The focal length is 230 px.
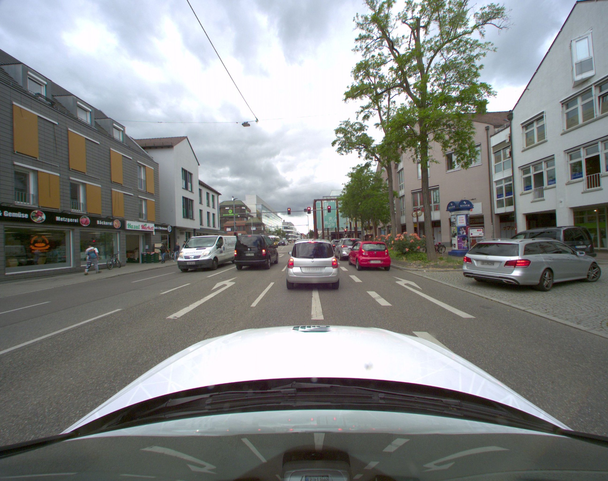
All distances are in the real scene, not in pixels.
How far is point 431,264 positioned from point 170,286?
11063mm

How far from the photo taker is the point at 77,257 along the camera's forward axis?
1340 cm

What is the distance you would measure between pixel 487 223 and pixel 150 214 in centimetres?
3215

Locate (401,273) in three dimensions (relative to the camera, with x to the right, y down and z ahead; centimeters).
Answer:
(417, 153, 1019)

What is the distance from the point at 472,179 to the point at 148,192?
1242 inches

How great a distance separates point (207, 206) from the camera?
3727 cm

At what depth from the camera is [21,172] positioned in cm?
1117

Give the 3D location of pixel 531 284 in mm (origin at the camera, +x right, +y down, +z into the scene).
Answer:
(6345, 1271, 6465)

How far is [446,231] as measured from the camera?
26.2 metres

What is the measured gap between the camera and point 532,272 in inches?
245

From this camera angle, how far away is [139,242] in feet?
63.2

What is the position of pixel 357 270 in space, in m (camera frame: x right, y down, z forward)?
(2.48, 1.54, 11.41)

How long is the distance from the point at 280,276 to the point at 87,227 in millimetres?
13485

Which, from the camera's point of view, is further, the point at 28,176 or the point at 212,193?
the point at 212,193

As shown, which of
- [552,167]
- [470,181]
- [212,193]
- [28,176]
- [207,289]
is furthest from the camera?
[212,193]

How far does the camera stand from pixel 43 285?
976 centimetres

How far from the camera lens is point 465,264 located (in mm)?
7486

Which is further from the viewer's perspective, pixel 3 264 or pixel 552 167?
pixel 552 167

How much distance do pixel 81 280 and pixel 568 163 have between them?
1173 inches

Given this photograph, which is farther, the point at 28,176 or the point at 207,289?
the point at 28,176

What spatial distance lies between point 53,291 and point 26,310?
3.73 m

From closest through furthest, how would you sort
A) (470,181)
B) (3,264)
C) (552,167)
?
(3,264)
(552,167)
(470,181)

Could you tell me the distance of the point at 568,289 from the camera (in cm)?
641
